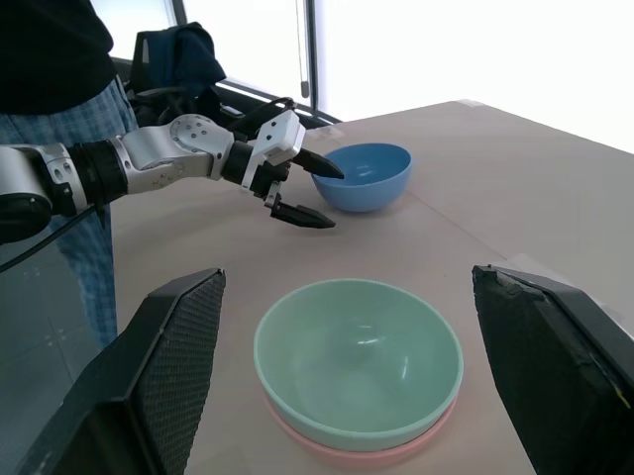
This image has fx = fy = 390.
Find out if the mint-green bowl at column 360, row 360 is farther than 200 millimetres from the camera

Yep

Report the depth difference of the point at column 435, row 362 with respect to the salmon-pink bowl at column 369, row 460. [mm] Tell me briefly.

50 millimetres.

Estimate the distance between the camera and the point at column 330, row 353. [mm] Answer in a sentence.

Its depth is about 302 millimetres.

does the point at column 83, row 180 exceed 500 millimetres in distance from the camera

Nope

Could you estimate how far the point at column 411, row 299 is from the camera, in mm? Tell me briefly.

Maybe 294 millimetres.

